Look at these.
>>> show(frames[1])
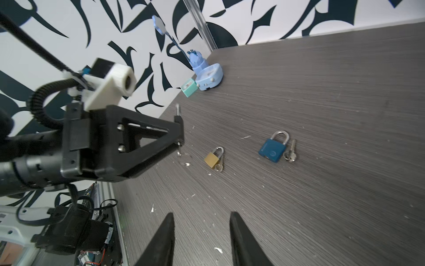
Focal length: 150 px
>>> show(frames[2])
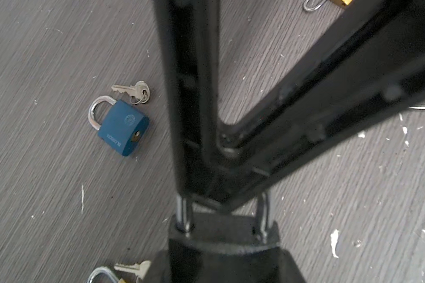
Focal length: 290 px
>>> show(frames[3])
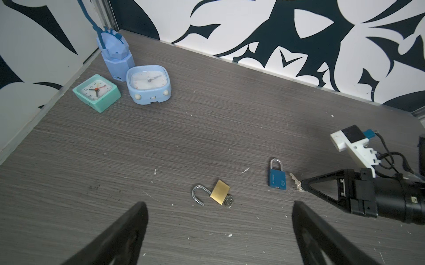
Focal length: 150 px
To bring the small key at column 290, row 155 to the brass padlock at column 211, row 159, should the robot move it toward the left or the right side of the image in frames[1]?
left

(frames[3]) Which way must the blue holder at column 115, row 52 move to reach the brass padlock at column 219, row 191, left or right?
right

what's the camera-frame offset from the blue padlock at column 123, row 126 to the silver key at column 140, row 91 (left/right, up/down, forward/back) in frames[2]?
1.0 centimetres to the right / 3.0 centimetres up / 1.7 centimetres forward

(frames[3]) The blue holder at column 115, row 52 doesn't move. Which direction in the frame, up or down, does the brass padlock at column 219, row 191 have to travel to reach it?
up

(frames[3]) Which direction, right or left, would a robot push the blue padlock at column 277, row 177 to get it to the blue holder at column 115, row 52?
left

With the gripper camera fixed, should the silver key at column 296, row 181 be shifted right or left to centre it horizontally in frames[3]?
left

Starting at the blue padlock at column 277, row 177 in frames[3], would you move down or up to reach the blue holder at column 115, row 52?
up

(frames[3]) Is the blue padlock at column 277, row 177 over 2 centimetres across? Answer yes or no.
yes

